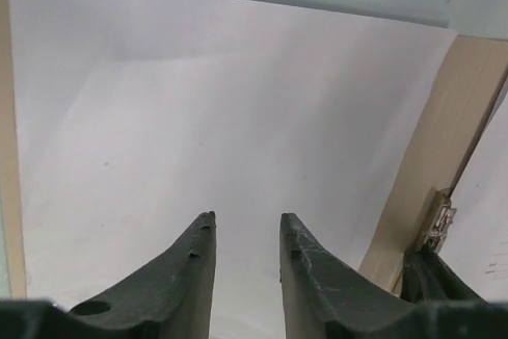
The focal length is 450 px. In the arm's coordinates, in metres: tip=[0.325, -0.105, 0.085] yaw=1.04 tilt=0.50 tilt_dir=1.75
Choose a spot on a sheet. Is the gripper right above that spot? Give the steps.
Sheet: at (207, 102)
Where the gripper would land: (187, 130)
Gap right in the picture ≈ 0.010 m
Gap up in the picture ≈ 0.013 m
Picture right, in the arm's axes = (cos(yaw), sin(yaw)) = (cos(1.04), sin(1.04)) = (0.506, 0.862)
Picture up, in the arm's axes = (-sin(yaw), cos(yaw)) = (-0.862, 0.506)
Move = gap right × picture right + gap up × picture up = 0.010 × (0.506, 0.862) + 0.013 × (-0.862, 0.506) = (-0.006, 0.015) m
Target = tip + move = (0.325, -0.105) + (-0.006, 0.015) = (0.319, -0.090) m
Distance to move = √((-0.006)² + 0.015²) = 0.016 m
Lined up (within 0.02 m)? 0.016 < 0.02, so yes
